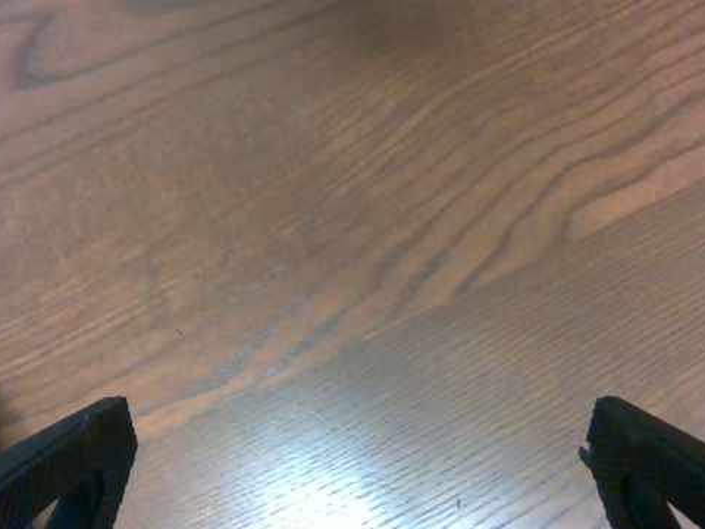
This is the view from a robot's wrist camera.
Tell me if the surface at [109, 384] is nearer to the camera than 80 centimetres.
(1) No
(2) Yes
2
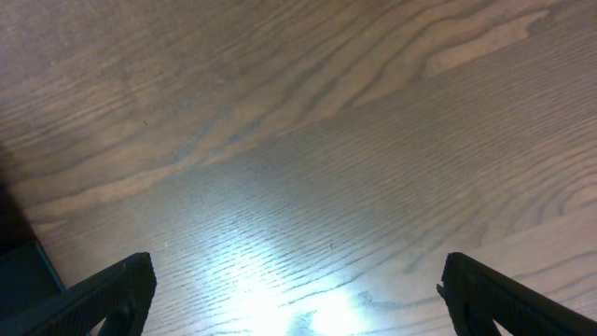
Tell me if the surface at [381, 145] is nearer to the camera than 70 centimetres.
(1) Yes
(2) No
1
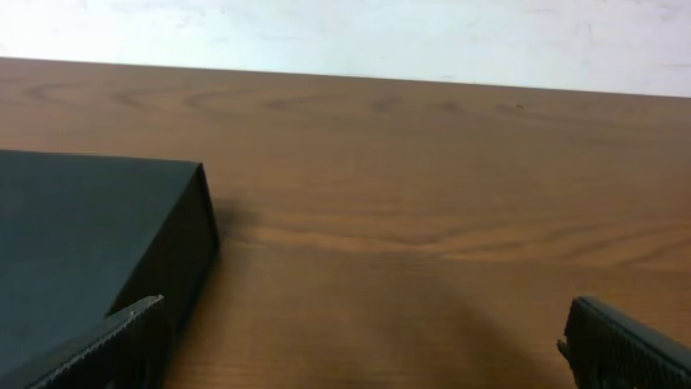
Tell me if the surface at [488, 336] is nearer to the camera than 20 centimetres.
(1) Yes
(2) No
2
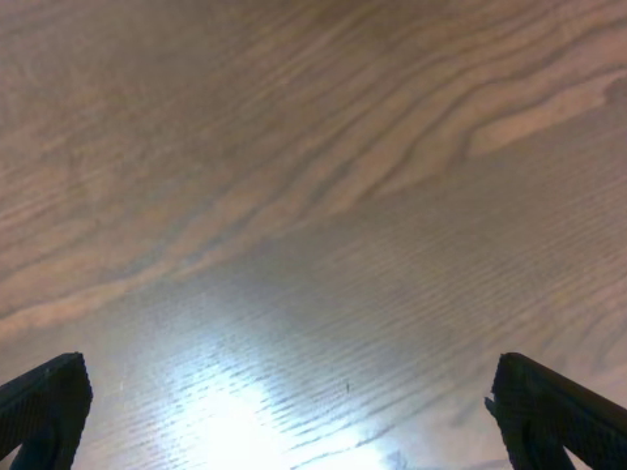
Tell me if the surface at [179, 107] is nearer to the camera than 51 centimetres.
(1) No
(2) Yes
2
